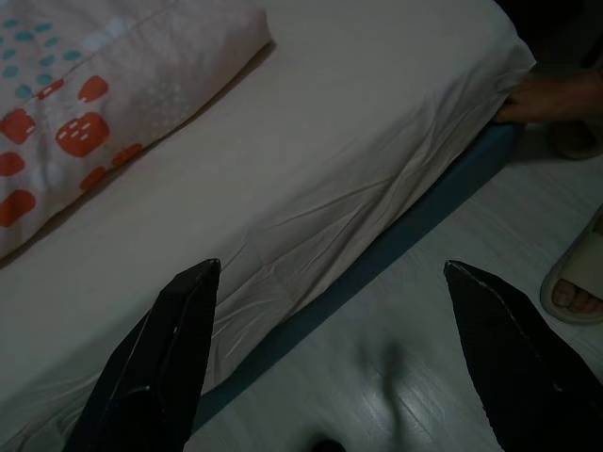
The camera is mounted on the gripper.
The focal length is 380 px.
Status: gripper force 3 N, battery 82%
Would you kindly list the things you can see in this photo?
Bed or mattress, white sheet, patterned bedding, hand, slippers, foot, floor, dark gripper fingers
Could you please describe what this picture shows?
A dim view past two dark gripper fingers shows a white sheet over a bed or mattress with a blue lower edge, patterned bedding on top, and a person's hand at the sheet's far corner.
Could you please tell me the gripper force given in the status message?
The gripper force is 3 N.
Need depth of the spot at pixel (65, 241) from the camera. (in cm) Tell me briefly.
From where the picture was taken, the spot at pixel (65, 241) is about 40.3 cm away.
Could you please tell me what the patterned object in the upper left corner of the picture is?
It looks like a pillow or folded bedding with a red and teal print on pale fabric.
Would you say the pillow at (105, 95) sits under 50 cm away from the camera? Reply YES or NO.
YES.
